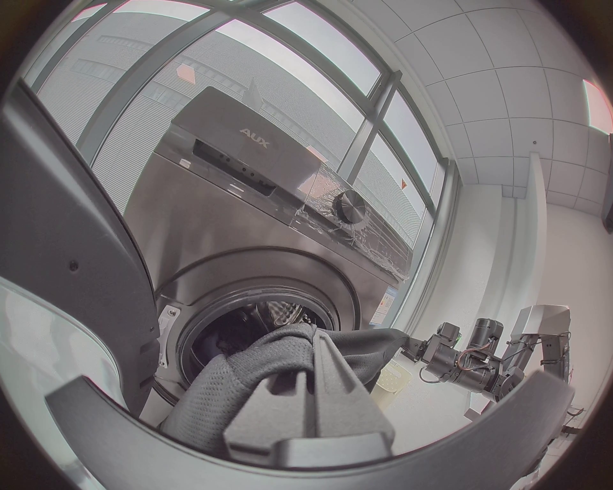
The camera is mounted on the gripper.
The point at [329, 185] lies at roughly 26 centimeters from the camera.
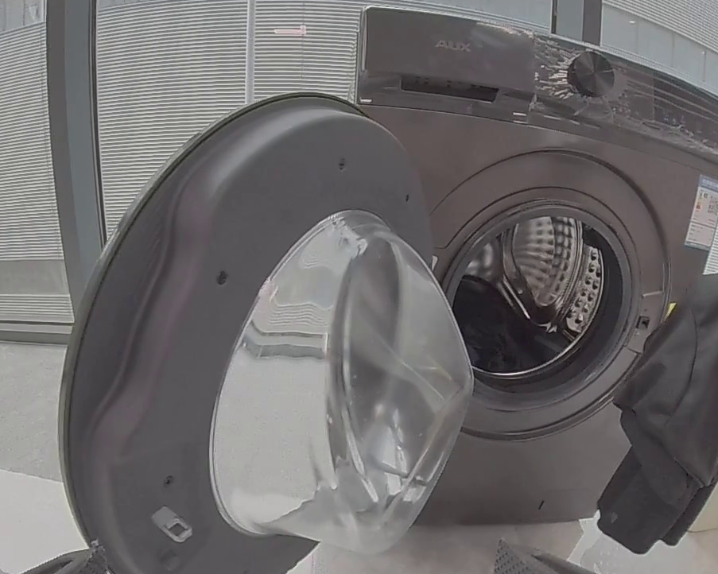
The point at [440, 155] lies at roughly 52 centimeters from the camera.
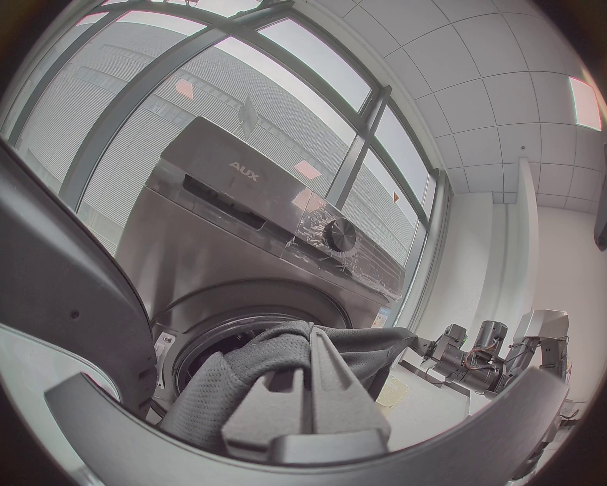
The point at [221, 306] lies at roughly 22 centimeters from the camera.
